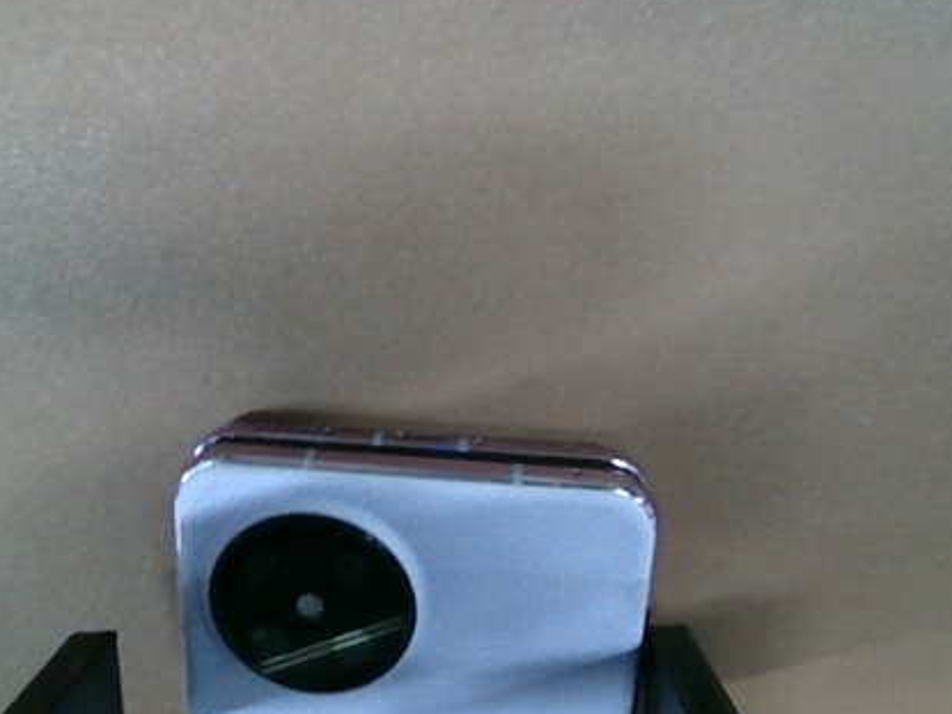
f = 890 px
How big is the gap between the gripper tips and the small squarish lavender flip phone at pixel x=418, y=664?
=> 0.026m
